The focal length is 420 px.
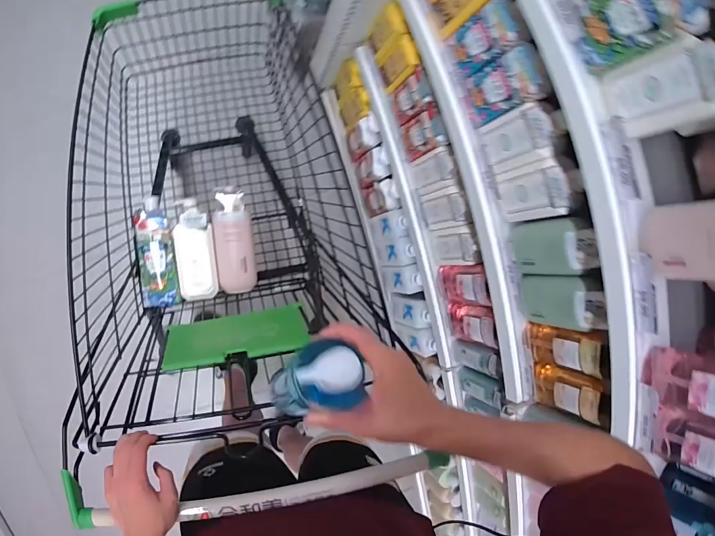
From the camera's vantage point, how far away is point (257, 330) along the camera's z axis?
70.1 cm

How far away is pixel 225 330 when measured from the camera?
0.71 metres

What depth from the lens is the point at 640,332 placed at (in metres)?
0.45

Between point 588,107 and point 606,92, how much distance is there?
4.2 cm

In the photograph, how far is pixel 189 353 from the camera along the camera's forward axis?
656mm

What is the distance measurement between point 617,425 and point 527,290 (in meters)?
0.29

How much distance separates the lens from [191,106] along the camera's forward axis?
2.827 ft

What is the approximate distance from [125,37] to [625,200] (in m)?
0.90

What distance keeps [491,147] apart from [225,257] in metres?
0.59

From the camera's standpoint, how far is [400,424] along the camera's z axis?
14.00 inches

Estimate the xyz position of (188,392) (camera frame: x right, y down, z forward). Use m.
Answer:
(-0.453, 0.337, 1.018)

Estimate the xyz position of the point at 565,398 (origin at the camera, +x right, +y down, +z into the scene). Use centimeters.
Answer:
(37.1, 22.0, 63.4)

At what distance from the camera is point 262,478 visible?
2.187 ft

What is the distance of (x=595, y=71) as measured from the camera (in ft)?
1.37

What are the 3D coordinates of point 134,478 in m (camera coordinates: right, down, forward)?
(-0.255, 0.247, 0.386)

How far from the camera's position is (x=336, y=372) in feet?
1.09
